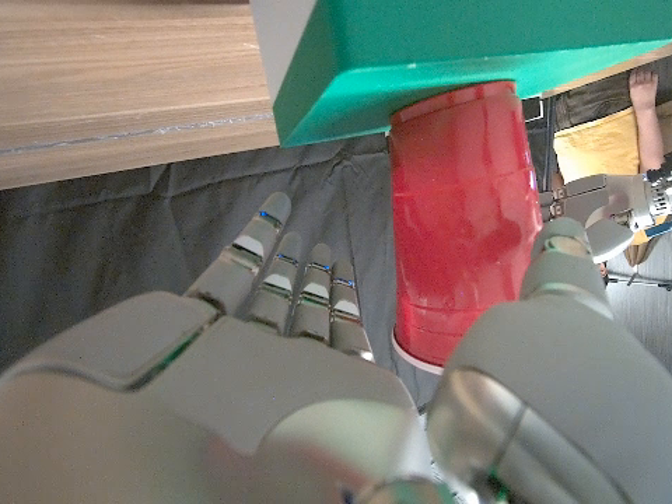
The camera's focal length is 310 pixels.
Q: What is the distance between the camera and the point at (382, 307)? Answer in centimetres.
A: 89.2 centimetres.
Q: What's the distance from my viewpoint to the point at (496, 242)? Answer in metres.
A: 0.134 metres.
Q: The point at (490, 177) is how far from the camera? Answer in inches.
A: 5.2 inches.
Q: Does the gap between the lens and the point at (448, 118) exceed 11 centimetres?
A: Yes.
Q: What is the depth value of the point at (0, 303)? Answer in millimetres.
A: 575 millimetres.
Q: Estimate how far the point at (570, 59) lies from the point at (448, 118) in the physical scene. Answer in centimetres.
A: 4.8 centimetres.
